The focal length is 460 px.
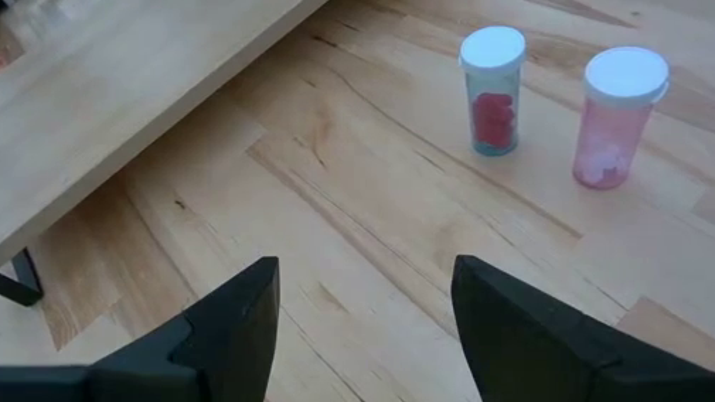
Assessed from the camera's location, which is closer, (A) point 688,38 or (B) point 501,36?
(B) point 501,36

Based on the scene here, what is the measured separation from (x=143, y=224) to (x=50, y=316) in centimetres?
7.4

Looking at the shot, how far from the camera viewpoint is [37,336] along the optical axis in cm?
25.3

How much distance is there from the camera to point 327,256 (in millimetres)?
237

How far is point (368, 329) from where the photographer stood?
212mm

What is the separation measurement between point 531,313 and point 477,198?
16.3 centimetres

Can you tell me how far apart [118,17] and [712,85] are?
15.53 inches

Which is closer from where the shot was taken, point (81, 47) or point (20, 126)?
point (20, 126)

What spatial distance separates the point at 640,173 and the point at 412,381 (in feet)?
0.469

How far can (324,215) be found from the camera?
251 mm

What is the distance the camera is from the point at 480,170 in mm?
244

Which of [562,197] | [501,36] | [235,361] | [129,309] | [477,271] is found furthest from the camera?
[129,309]

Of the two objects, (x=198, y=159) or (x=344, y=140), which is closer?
(x=344, y=140)

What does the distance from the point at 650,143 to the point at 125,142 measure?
0.278 metres

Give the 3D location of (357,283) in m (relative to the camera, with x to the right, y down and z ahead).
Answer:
(0.000, 0.040, 0.226)

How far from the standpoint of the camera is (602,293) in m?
0.197

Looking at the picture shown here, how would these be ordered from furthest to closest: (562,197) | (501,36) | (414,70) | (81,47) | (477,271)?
1. (81,47)
2. (414,70)
3. (562,197)
4. (501,36)
5. (477,271)

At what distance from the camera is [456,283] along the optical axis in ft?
0.342

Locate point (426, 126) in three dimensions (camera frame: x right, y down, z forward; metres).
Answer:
(0.039, -0.043, 0.268)

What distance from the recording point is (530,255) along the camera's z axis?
8.40 inches

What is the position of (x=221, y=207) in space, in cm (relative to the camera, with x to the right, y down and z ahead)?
(-8.2, 0.4, 27.3)

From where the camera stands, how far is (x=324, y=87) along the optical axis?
1.015 ft

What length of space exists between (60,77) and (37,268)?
0.465 ft
